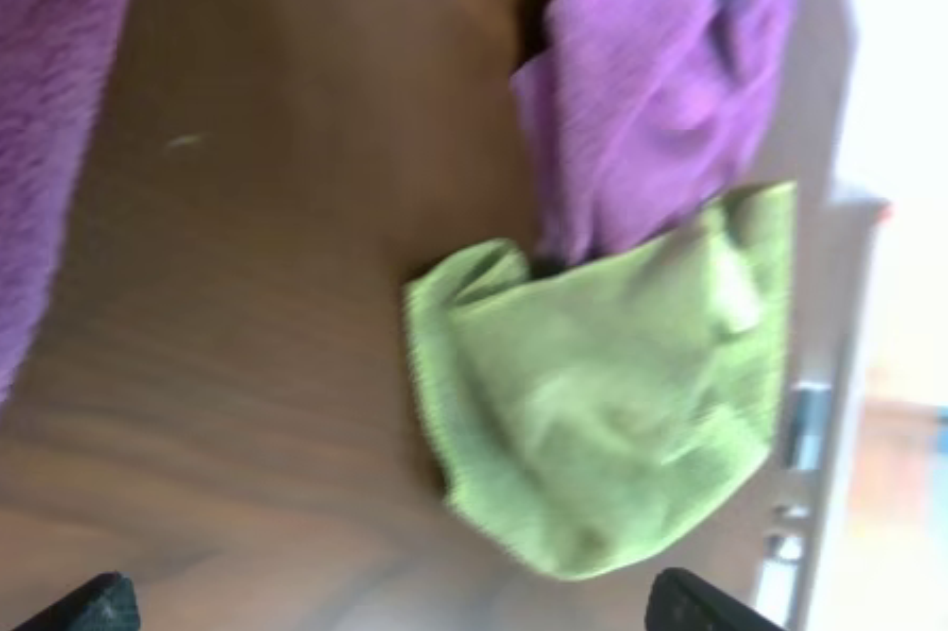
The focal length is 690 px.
From the fingertips, how far forward (along the gripper axis) is the mauve cloth at 647,92? -> roughly 16.6 centimetres
gripper to the lime-green cloth at 598,372: go left or go right? -> right
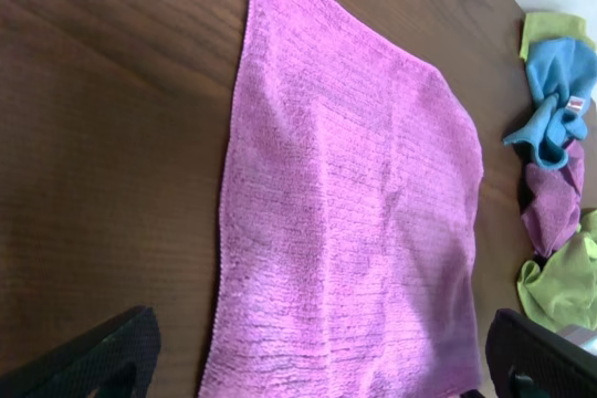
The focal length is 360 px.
From the fingertips, how far forward (along the gripper axis) is the mauve cloth at 345,322? -> roughly 12.3 centimetres
gripper to the mauve cloth at 345,322: go left or go right? -> right
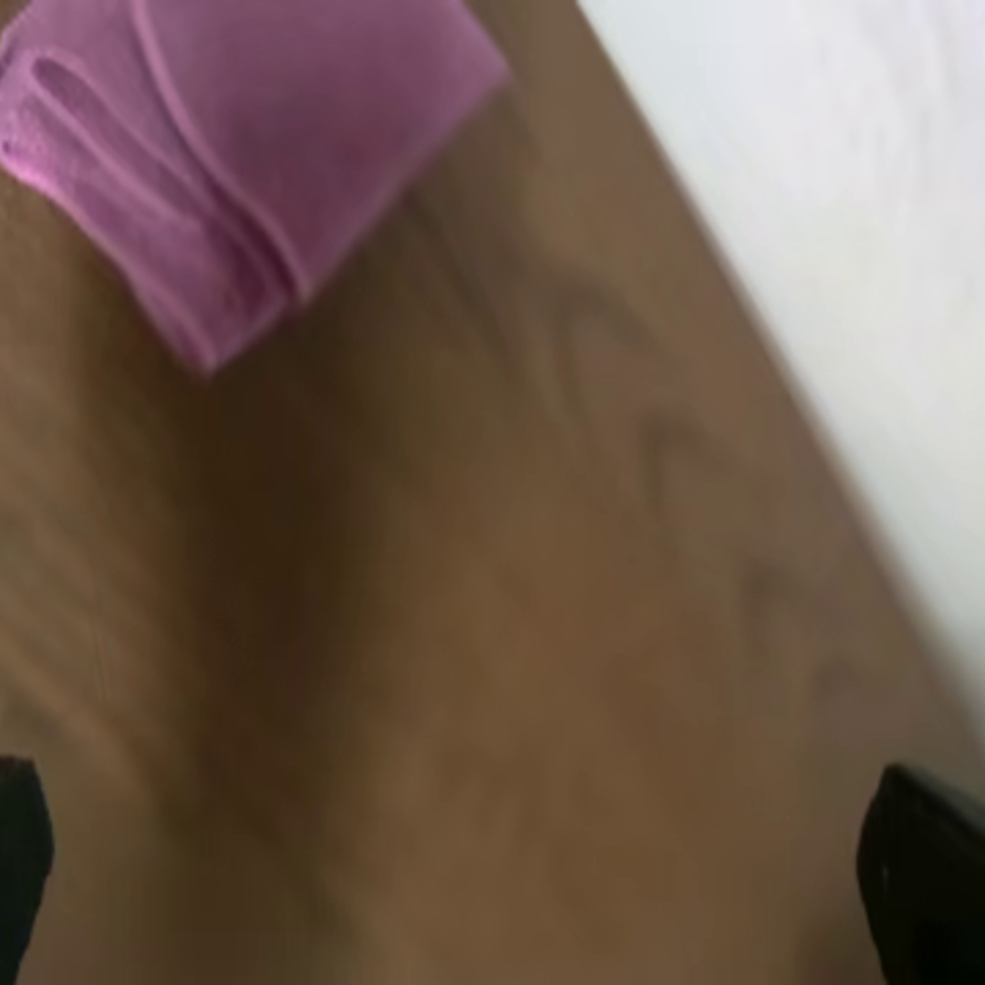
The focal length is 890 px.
From the fingertips, how far forward (along the gripper axis) is the mauve cloth at 225,124? -> roughly 19.8 centimetres
gripper to the mauve cloth at 225,124: go left or go right? -> left
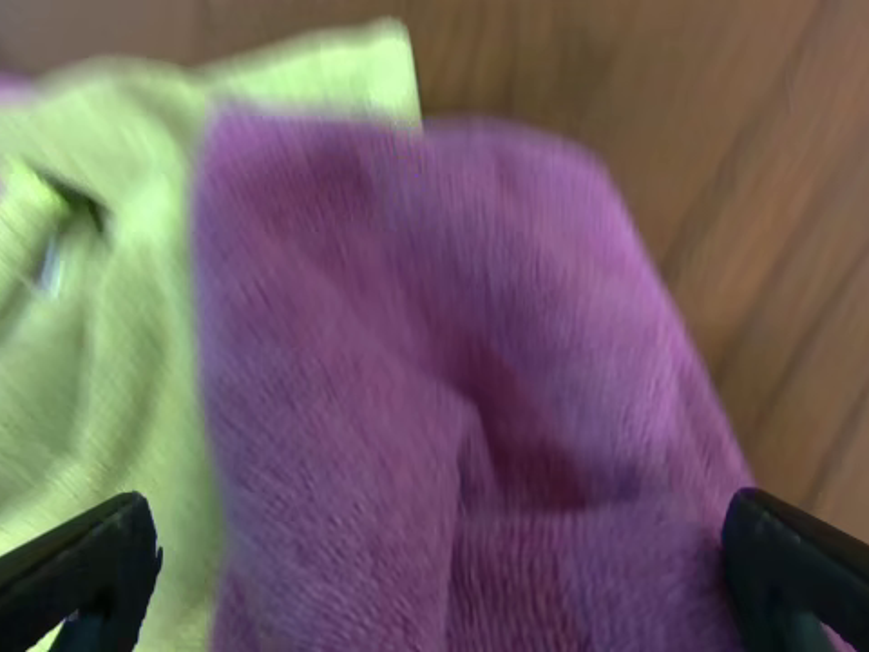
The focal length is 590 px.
From the fingertips, how far forward (along the gripper axis) is the mauve cloth at 478,459? -> roughly 1.2 centimetres
gripper to the lime-green cloth at 35,359: go left or go right? -> left
